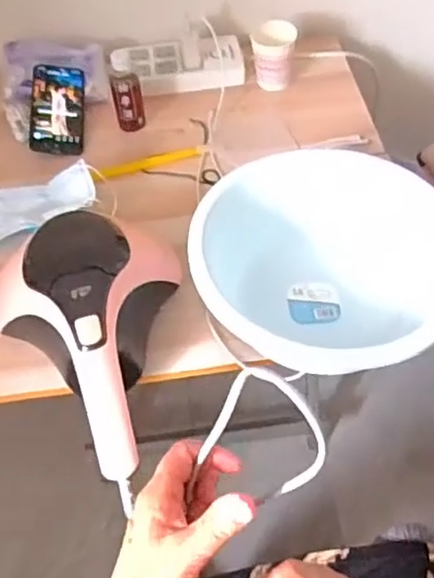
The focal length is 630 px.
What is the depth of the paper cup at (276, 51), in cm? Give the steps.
Edge pixels: (273, 19), (273, 91)
Actual size ≈ 11.0 cm
Size in pixels = 91 - 19 = 72 px
Distance = focal length · actual size / size in pixels = 630 · 11.0 / 72 = 96.2 cm
